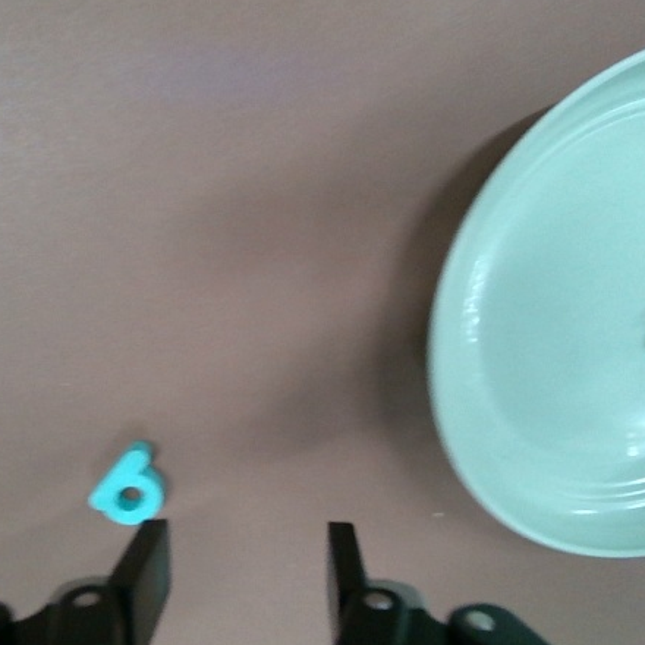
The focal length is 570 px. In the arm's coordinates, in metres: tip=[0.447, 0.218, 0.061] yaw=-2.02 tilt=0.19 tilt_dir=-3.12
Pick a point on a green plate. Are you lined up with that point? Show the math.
Green plate: pixel (547, 286)
Going straight down, the gripper lands at: (244, 446)
Offset right in the image ~ 0.119 m
Offset up in the image ~ 0.064 m
Image right, in the arm's axes = (cos(yaw), sin(yaw)) = (cos(-2.02), sin(-2.02)) = (-0.434, -0.901)
Image up, in the arm's axes = (-sin(yaw), cos(yaw)) = (0.901, -0.434)
Move = offset right * image right + offset up * image up = 0.119 * (-0.434, -0.901) + 0.064 * (0.901, -0.434) = (0.006, -0.135) m
Target = tip + move = (0.447, 0.218) + (0.006, -0.135) = (0.453, 0.083) m
Distance to move = sqrt(0.006**2 + (-0.135)**2) = 0.135 m
Lined up (within 0.02 m)? 0.135 >= 0.02, so no
